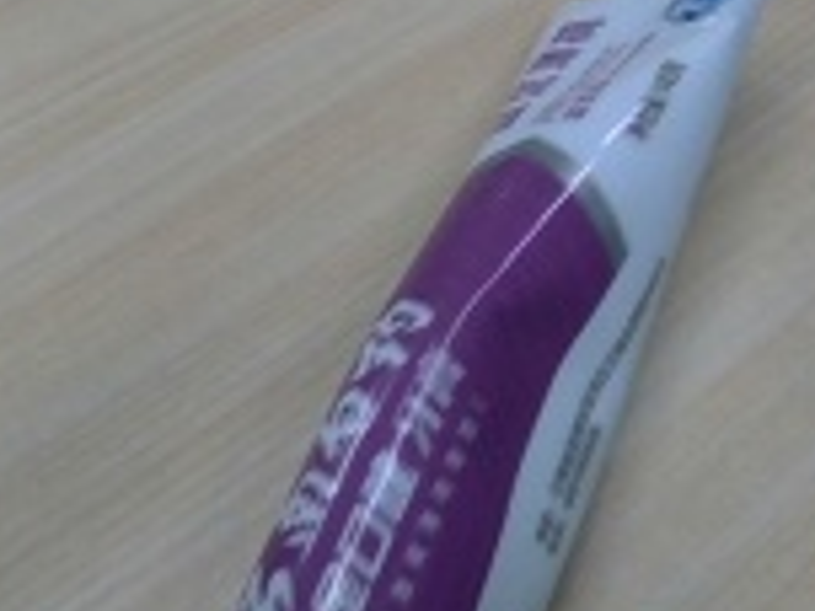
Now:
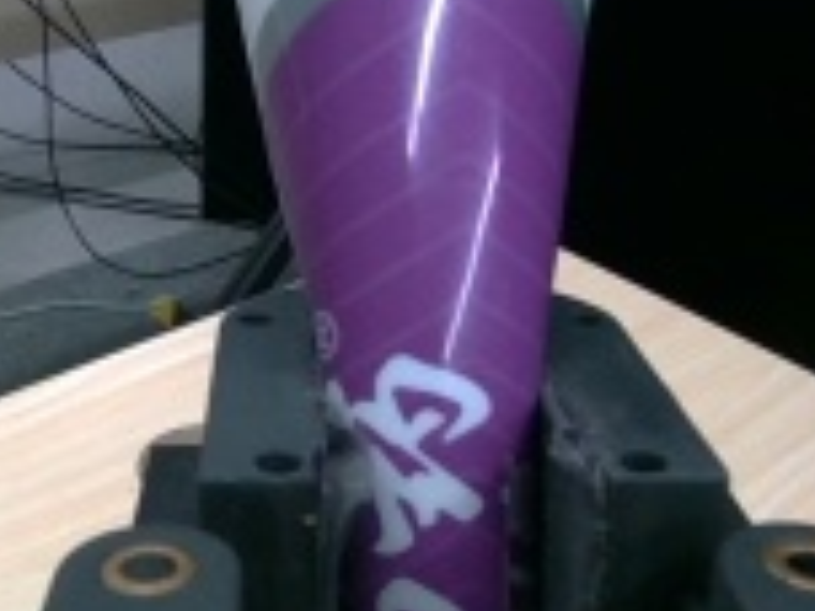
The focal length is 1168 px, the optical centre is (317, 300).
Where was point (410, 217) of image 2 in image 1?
moved
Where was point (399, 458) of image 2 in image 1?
moved
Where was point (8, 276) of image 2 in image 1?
out of view
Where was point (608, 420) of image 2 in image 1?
on the gripper
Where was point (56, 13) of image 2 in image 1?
out of view
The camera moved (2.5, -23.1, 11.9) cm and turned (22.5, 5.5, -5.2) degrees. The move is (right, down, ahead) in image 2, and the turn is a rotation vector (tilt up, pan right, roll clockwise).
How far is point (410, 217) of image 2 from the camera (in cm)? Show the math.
In image 1: it moved, so can't triangulate
Depth by eye ≈ 7.9 cm
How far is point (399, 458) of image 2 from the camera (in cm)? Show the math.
In image 1: it moved, so can't triangulate
Depth by eye ≈ 8.1 cm
